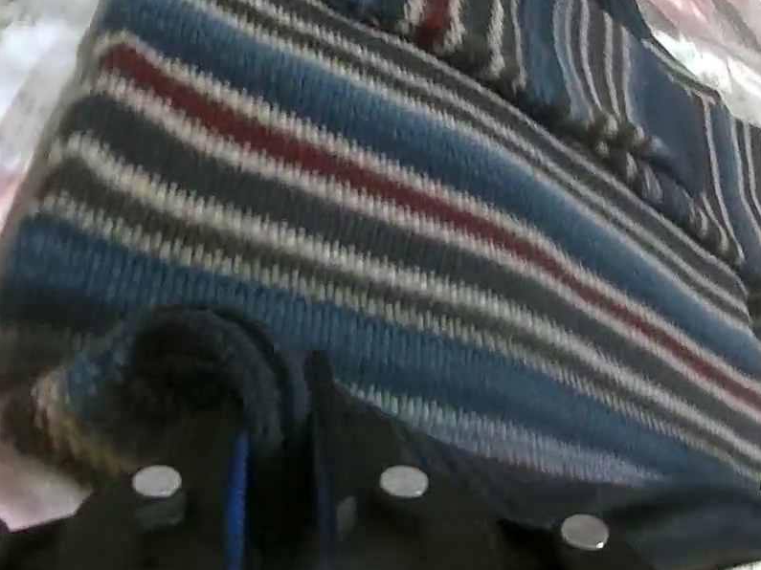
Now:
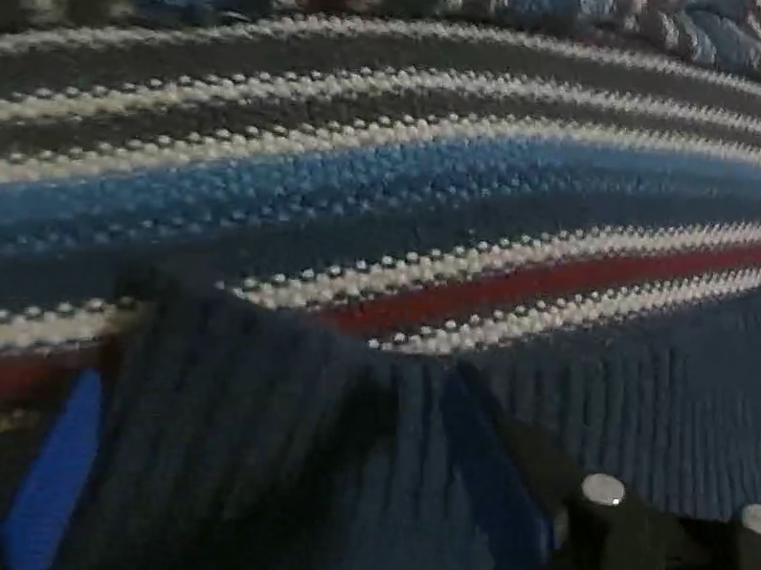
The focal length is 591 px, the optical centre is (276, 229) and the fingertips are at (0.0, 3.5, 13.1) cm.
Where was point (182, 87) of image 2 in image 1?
[336, 38]
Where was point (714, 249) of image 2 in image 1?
[618, 305]
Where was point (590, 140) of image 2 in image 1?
[549, 187]
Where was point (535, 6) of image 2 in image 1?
[540, 98]
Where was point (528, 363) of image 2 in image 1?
[470, 265]
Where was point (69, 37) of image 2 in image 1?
out of view
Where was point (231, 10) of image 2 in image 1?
[373, 17]
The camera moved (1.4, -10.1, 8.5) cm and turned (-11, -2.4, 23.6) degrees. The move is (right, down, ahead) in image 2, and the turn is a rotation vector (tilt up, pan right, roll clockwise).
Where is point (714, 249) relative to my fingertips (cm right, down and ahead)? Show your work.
Same point in image 1: (618, 305)
Lens distortion: too large to triangulate
Estimated depth ~ 18.8 cm
Right of the camera ~ 17.5 cm
Down from the camera ~ 0.8 cm
From the fingertips = (right, down, depth) - fingertips = (17.5, 0.8, 18.8) - (0.0, 3.5, 13.1) = (17.5, -2.7, 5.7) cm
Would the fingertips close on that exact spot? no
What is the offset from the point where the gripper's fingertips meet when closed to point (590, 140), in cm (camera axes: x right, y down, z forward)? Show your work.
Same point in image 1: (549, 187)
Lens distortion: noticeable, but triangulation still works here
Without the rotation = (549, 187) rotated by (11, 2.4, -23.6) degrees = (527, -50)
Shift in y = -50 - 140 = -190 px
Pixels from centre = -50 - 229 = -279 px
Depth = (focal length * move down - pixels from centre * move ahead) / shift = (591 * (-10.1) - (-279) * 8.5) / (-190) = (-5969.1 - (-2371.5)) / (-190) = -3597.6 / (-190) = 18.9 cm
Right of the camera ~ 11.2 cm
Down from the camera ~ -3.2 cm
From the fingertips = (right, down, depth) - fingertips = (11.2, -3.2, 18.9) - (0.0, 3.5, 13.1) = (11.2, -6.7, 5.8) cm
Would the fingertips close on that exact spot? no
